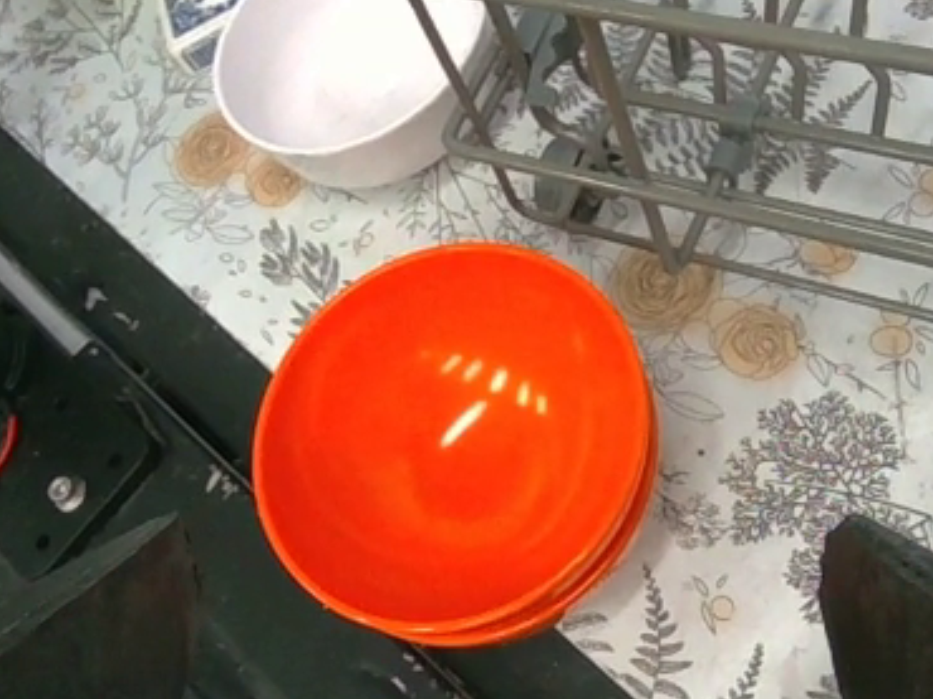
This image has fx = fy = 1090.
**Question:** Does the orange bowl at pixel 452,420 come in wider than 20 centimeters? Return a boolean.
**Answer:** false

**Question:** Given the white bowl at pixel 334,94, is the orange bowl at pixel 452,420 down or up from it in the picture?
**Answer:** down

